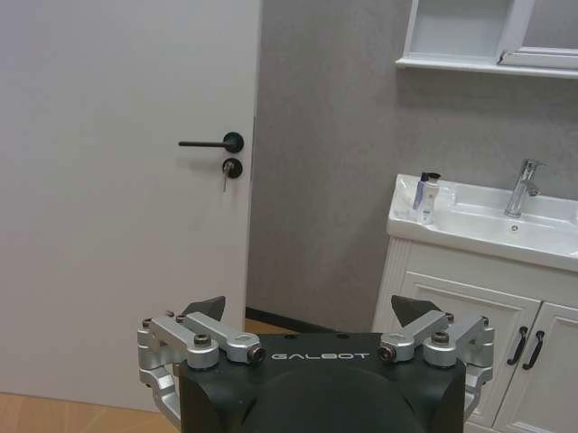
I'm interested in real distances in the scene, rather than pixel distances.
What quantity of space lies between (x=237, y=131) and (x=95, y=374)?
0.981 meters

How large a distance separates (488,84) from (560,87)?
206mm

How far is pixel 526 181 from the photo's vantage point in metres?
1.129

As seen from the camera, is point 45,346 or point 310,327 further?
point 310,327

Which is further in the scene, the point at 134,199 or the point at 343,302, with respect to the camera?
the point at 343,302

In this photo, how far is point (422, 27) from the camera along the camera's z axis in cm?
117.2

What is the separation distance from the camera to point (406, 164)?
132.8 cm

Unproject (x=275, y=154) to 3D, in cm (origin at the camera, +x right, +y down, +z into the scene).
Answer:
(-6.4, -27.4, 148.1)

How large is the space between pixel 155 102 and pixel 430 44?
903 millimetres

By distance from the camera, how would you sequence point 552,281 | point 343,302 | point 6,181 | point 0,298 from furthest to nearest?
point 343,302 > point 0,298 > point 6,181 > point 552,281

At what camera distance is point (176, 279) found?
3.449 feet

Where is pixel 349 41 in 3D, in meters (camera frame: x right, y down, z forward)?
(0.211, -0.638, 1.256)

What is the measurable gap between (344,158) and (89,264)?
956mm

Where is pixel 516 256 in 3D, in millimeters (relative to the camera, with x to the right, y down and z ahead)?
(548, 88, 858)

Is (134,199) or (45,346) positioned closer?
(134,199)

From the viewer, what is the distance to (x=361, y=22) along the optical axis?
1.226 m

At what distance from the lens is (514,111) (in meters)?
1.168

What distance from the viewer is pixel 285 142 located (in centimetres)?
144.9

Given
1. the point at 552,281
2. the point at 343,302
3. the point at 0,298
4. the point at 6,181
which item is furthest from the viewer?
the point at 343,302

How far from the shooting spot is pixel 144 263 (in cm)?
104.3

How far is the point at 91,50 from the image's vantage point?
859 millimetres

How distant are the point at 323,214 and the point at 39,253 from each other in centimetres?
100.2

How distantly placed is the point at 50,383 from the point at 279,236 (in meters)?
1.005
